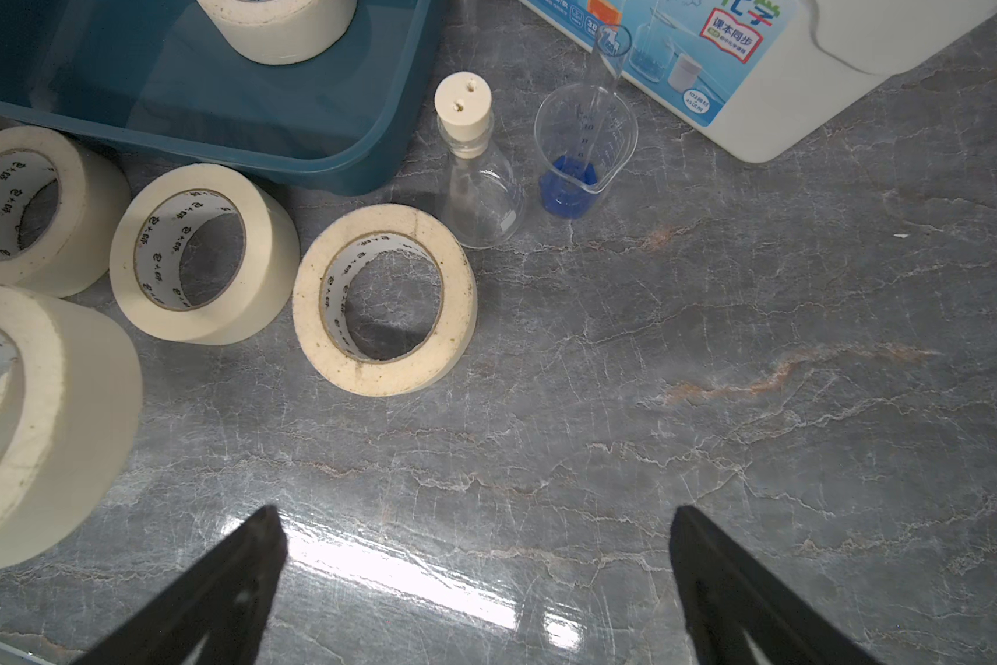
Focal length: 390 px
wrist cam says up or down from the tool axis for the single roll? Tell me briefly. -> Up in the wrist-cam view.
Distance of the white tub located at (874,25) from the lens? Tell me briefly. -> Close to 16.6 centimetres.
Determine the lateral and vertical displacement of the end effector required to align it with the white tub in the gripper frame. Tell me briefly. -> 16.8 centimetres right and 11.2 centimetres up.
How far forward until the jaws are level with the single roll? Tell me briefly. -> About 28.2 centimetres along the axis.
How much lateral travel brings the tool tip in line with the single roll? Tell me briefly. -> 14.7 centimetres left, roughly.
